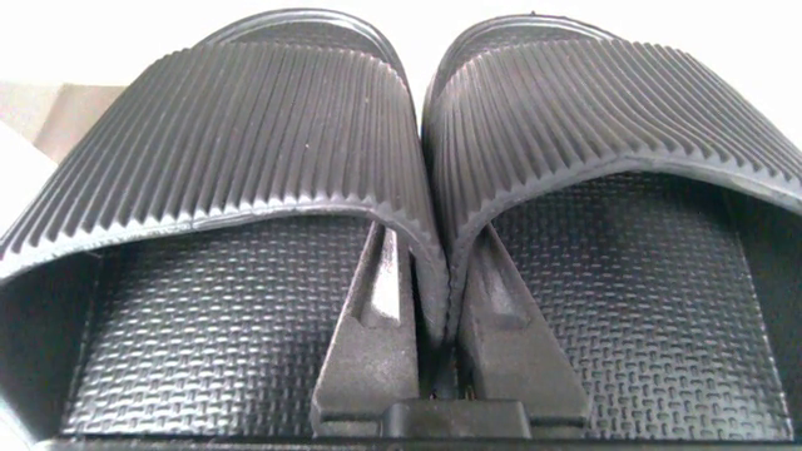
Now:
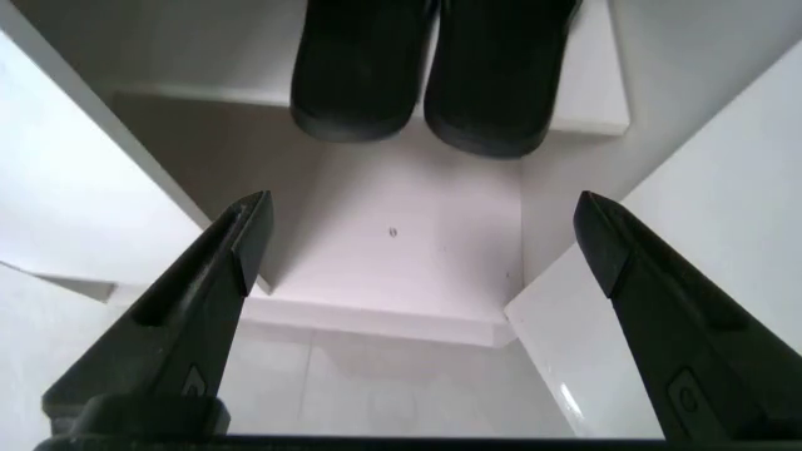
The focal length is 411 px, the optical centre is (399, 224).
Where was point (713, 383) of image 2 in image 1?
on the gripper
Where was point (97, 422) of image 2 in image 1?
on the gripper
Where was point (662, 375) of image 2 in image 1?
on the gripper
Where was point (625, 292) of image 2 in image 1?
on the gripper
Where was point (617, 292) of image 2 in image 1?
on the gripper
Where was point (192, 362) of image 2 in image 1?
on the gripper
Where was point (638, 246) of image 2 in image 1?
on the gripper
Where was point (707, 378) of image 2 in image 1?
on the gripper
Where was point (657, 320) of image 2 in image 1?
on the gripper
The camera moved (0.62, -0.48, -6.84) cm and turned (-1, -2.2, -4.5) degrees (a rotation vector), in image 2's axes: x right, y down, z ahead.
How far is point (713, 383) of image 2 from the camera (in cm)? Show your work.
In image 1: it moves with the camera, so can't triangulate
Estimated depth ≈ 7.2 cm
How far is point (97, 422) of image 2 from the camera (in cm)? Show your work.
In image 1: it moves with the camera, so can't triangulate
Estimated depth ≈ 5.6 cm
